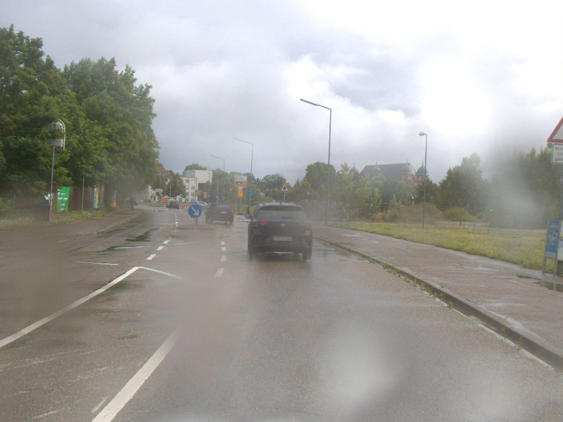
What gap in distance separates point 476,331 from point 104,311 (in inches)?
206

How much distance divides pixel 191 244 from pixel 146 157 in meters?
33.5

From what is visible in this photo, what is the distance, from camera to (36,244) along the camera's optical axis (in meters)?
21.5

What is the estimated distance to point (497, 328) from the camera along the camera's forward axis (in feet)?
25.6

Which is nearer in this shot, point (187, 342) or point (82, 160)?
point (187, 342)

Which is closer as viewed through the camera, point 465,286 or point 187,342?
point 187,342

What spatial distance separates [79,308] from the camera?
9332mm

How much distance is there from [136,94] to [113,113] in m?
9.02

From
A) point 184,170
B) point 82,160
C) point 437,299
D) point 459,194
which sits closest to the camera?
point 437,299

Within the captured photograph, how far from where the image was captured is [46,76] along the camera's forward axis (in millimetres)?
33365

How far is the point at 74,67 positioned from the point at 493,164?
158 ft

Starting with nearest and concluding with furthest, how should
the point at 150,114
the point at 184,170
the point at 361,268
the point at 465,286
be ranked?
the point at 465,286 → the point at 361,268 → the point at 184,170 → the point at 150,114

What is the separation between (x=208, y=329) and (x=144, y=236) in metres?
18.5

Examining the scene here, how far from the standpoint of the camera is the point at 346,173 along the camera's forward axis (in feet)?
227

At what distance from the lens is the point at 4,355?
6289mm

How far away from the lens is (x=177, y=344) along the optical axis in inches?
272

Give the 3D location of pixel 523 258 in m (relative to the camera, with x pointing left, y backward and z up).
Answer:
(-6.85, -16.95, -1.29)

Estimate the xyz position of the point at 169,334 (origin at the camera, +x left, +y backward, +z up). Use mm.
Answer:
(1333, -7382, -1415)

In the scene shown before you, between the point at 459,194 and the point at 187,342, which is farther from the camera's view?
the point at 459,194

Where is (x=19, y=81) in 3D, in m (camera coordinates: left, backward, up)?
(13.34, -31.71, 6.30)

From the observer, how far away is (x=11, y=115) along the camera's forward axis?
103 feet

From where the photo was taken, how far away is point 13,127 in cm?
3068

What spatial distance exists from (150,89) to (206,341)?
181ft
